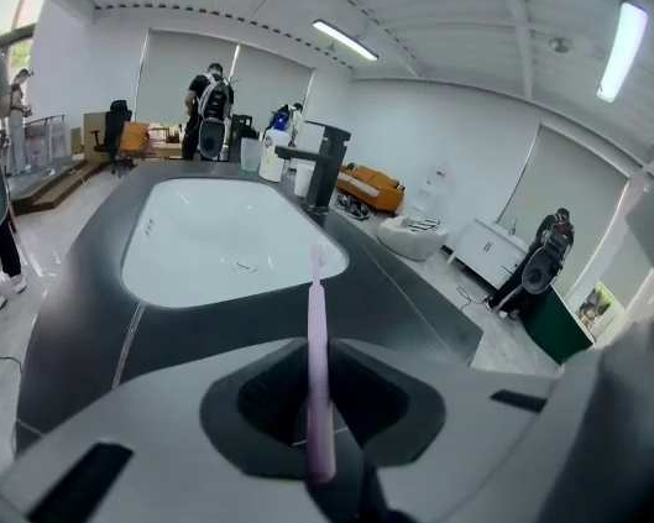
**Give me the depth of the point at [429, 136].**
2.679m.

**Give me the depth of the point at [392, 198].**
3.194m.

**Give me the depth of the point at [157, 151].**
1.955m.

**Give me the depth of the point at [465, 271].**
2.429m.

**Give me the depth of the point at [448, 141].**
2.487m.

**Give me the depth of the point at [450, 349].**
0.194m.

